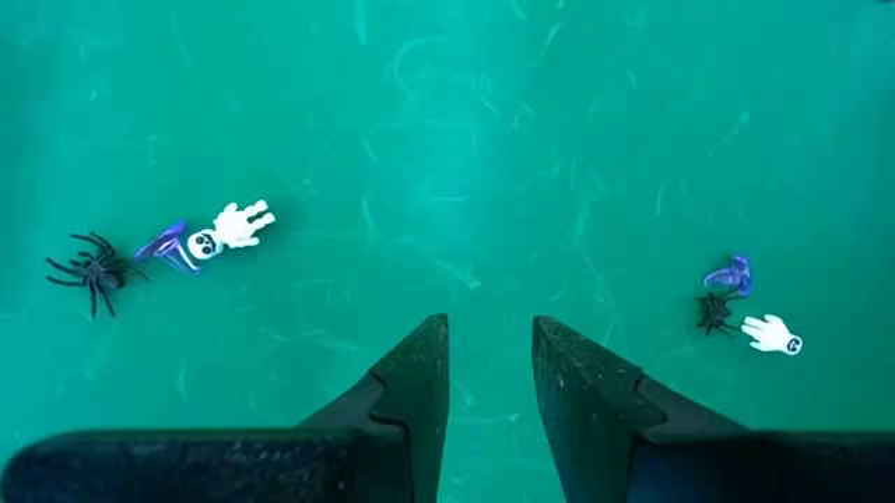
Query: Should a rope on the white skeleton at (235,228) be pulled rightwards to centre it in the frame? Format: JSON
Result: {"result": "yes"}
Query: Of the two ends of the x-interval covering the black spider at (91,268) and the white skeleton at (235,228), which, right or left, is set by the white skeleton at (235,228)? Format: JSON
Result: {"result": "right"}
Query: If grasping right here misses the purple hat at (167,245), should the retry be further to the left or right in the camera view? Format: JSON
Result: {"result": "left"}
Query: Is a rightward sweep from the image centre the one that risks meeting the black spider at (91,268)? Format: JSON
Result: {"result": "no"}
